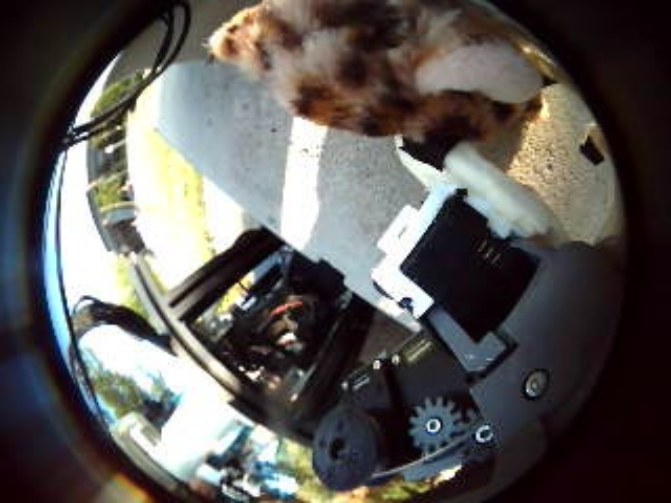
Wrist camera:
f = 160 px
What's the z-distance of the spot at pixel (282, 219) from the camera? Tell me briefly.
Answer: 6.6 inches or so.
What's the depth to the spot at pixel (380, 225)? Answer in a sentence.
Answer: It's 4.8 inches away.
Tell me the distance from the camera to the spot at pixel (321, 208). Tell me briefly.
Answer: Around 5.4 inches.
